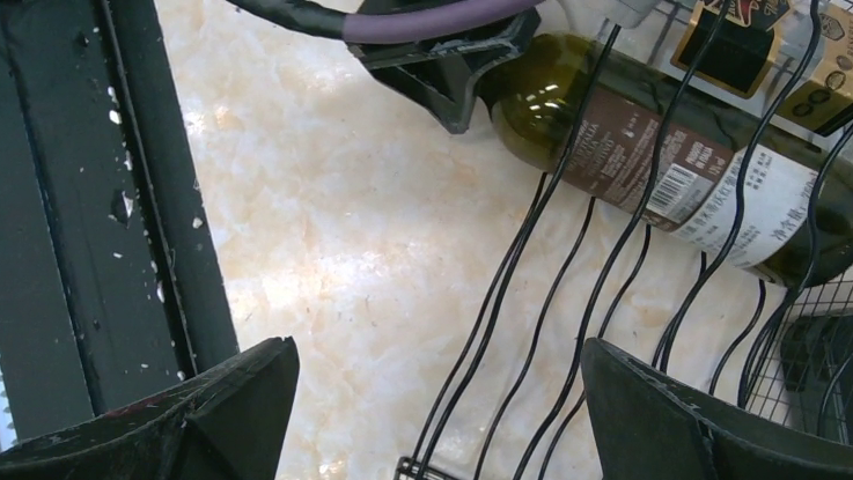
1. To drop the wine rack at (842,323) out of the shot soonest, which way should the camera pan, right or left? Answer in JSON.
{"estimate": "left"}
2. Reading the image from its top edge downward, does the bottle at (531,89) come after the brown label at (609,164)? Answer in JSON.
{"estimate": "no"}
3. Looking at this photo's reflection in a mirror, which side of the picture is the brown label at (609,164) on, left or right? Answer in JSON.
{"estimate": "left"}
